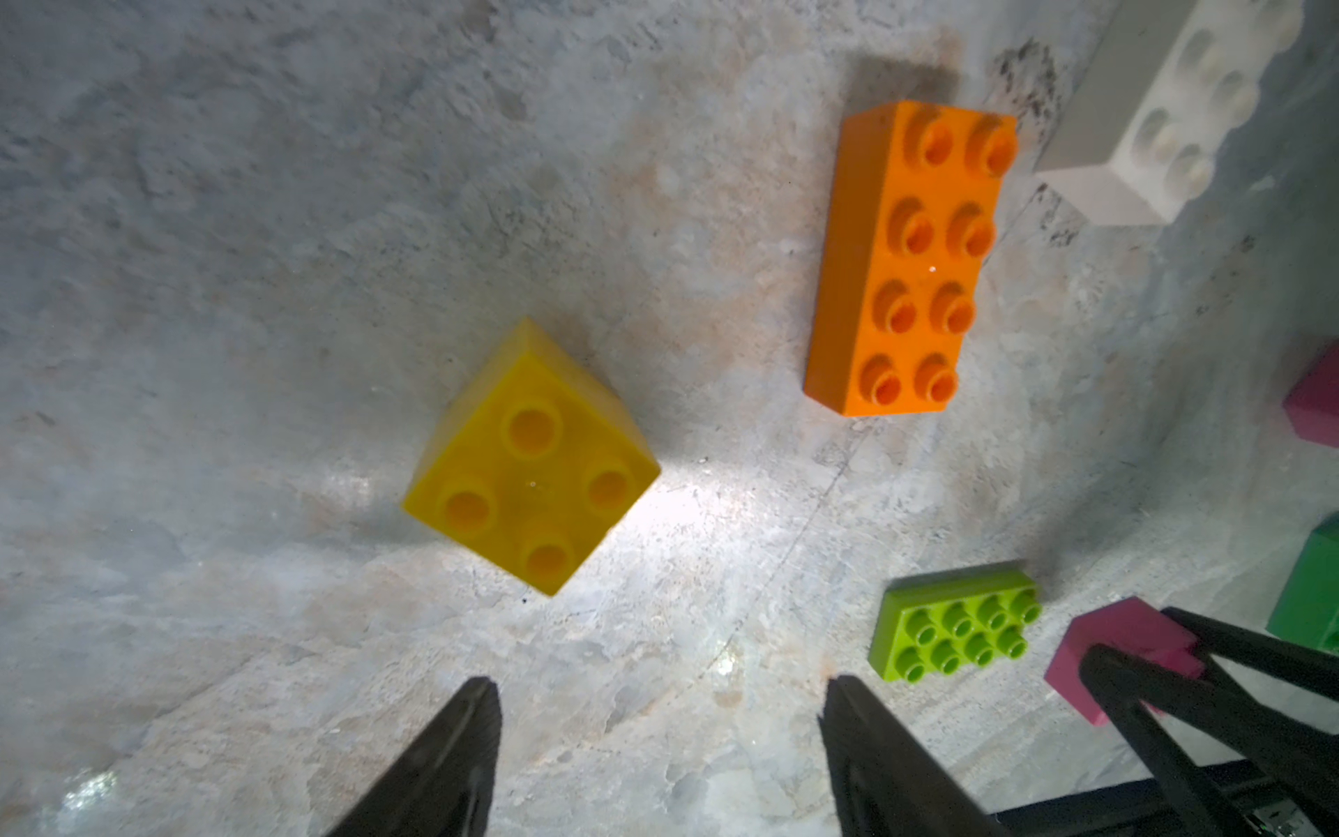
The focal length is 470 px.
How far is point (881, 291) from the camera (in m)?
0.106
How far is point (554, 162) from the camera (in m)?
0.097
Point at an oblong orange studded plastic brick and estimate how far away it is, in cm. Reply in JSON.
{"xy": [923, 158], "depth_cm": 9.5}
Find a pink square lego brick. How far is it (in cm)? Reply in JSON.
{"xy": [1127, 626], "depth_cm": 17.0}
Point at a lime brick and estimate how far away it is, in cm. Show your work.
Location: (955, 623)
Opposite edges: (873, 640), (1038, 603)
Apparent span = sqrt((1038 - 873)**2 + (640 - 603)**2) = 169 px
True span ~ 6.5 cm
Depth = focal length * true span / apparent span = 470 * 6.5 / 169 = 18.1 cm
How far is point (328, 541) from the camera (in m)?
0.110
